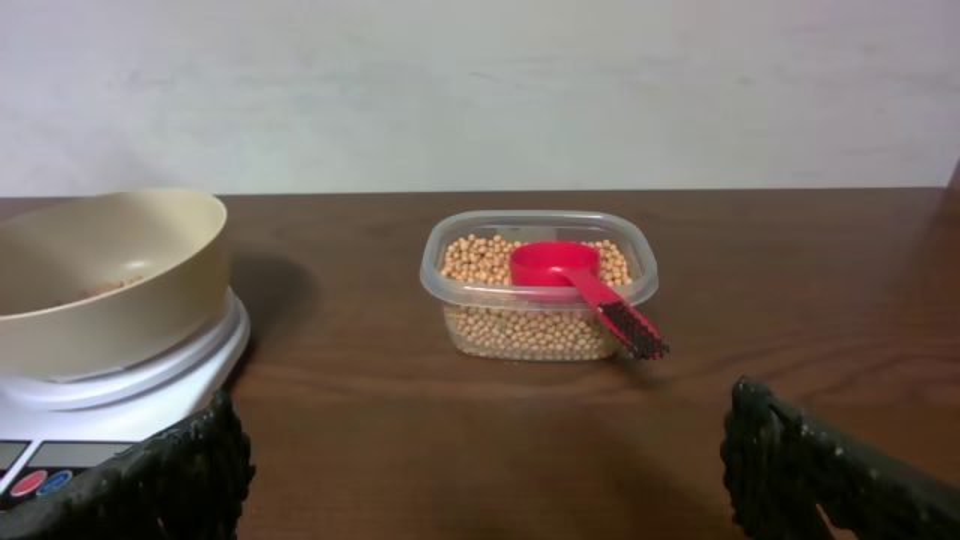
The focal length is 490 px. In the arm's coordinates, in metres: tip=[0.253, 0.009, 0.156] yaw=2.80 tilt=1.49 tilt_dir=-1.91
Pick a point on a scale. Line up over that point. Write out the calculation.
Scale: pixel (71, 422)
Where the gripper would land: below the picture
Error right in the picture: about -0.244 m
Error up in the picture: about 0.137 m
Picture right, in the arm's axes = (cos(yaw), sin(yaw)) = (cos(2.80), sin(2.80)) = (-0.942, 0.335)
Picture up, in the arm's axes = (-sin(yaw), cos(yaw)) = (-0.335, -0.942)
Move = error right * picture right + error up * picture up = -0.244 * (-0.942, 0.335) + 0.137 * (-0.335, -0.942) = (0.184, -0.211) m
Goal = tip + move = (0.253, 0.009) + (0.184, -0.211) = (0.437, -0.202) m
Length of the move = sqrt(0.184^2 + (-0.211)^2) = 0.280 m
Already lined up (within 0.02 m)? 0.280 >= 0.02, so no
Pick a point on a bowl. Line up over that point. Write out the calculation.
Bowl: pixel (114, 261)
Where the gripper would land: below the picture
Error right in the picture: about -0.285 m
Error up in the picture: about 0.263 m
Picture right, in the arm's axes = (cos(yaw), sin(yaw)) = (cos(2.80), sin(2.80)) = (-0.942, 0.335)
Picture up, in the arm's axes = (-sin(yaw), cos(yaw)) = (-0.335, -0.942)
Move = error right * picture right + error up * picture up = -0.285 * (-0.942, 0.335) + 0.263 * (-0.335, -0.942) = (0.180, -0.343) m
Goal = tip + move = (0.253, 0.009) + (0.180, -0.343) = (0.433, -0.334) m
Length of the move = sqrt(0.180^2 + (-0.343)^2) = 0.387 m
Already lined up (within 0.02 m)? 0.387 >= 0.02, so no
